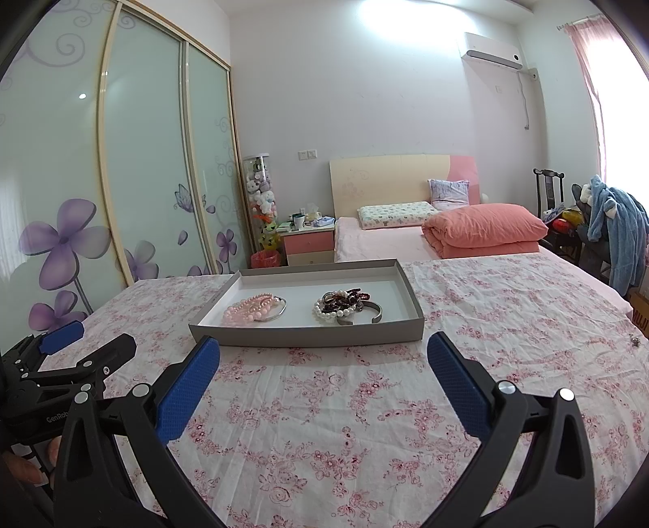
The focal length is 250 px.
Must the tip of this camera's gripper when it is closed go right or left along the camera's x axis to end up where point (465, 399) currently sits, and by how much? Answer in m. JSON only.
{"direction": "right", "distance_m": 0.047}

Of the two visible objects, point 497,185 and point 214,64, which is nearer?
point 214,64

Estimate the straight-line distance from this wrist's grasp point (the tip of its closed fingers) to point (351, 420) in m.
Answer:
0.131

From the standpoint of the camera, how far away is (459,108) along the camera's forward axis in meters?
1.904

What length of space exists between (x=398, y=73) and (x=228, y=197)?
202.3 centimetres

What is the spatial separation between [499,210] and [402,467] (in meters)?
1.446

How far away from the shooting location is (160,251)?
3.901ft

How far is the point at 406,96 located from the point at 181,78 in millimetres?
1974

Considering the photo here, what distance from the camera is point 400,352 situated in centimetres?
27.8

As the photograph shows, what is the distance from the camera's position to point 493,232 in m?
1.073

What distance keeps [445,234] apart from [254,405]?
1243mm

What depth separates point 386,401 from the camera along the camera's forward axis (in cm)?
21.3

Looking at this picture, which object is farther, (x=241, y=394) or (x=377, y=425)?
(x=241, y=394)

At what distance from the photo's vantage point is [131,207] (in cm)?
95.1

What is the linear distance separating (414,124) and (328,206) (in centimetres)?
118.4

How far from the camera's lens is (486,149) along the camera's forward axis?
6.627ft

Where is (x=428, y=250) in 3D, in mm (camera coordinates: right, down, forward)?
(615, -76, 1393)

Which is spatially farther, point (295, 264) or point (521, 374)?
point (295, 264)

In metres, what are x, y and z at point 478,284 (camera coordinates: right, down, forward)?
(0.281, 0.038, 0.393)

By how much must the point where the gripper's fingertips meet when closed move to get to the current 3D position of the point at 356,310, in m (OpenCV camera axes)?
(0.049, 0.034, 0.246)

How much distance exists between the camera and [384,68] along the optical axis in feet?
6.022

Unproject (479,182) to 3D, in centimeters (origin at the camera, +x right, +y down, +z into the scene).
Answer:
(162.5, -85.0, 215.1)

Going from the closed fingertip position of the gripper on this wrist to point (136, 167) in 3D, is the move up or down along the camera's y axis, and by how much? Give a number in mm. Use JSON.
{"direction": "up", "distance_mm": 538}

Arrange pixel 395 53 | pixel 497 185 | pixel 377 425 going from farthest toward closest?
pixel 497 185 → pixel 395 53 → pixel 377 425

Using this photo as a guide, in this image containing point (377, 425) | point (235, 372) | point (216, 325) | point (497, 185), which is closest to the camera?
point (377, 425)

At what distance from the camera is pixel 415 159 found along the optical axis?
2.093m

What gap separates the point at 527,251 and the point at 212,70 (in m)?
2.752
